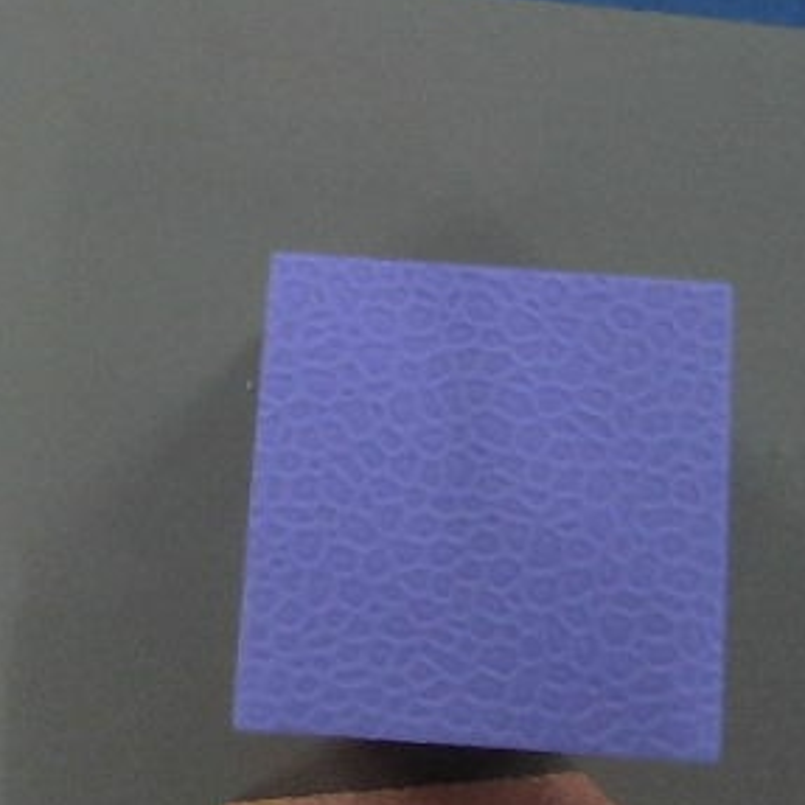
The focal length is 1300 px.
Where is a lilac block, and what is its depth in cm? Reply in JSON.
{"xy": [489, 497], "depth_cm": 16.2}
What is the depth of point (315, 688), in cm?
15.8
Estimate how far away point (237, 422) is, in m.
0.226
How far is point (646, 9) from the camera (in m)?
0.238
